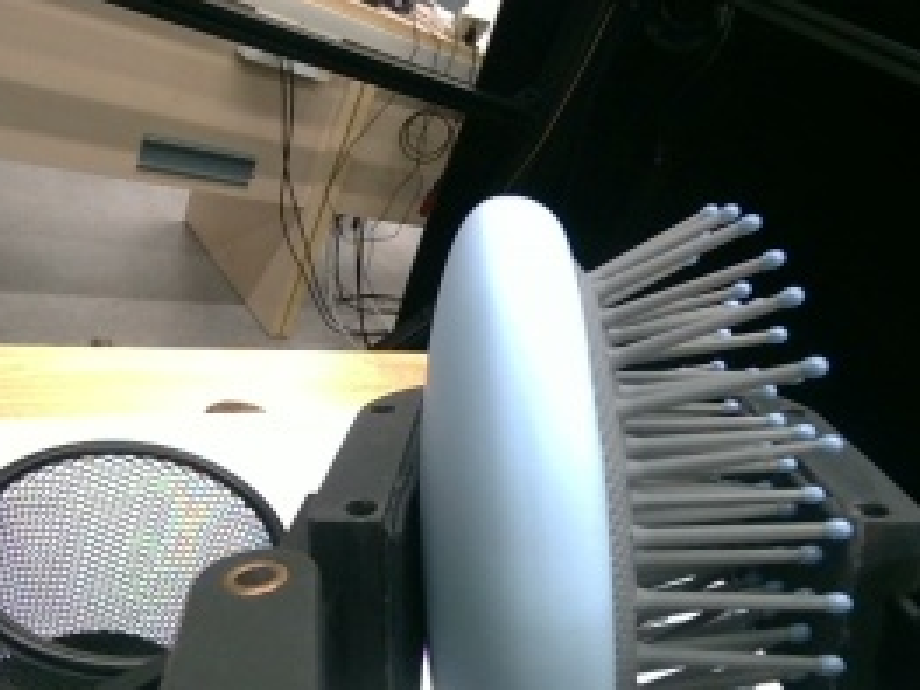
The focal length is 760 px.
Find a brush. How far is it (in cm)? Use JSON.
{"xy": [610, 632], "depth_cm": 6.9}
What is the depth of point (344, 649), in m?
0.080
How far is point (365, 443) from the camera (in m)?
0.096
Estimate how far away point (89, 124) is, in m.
1.270
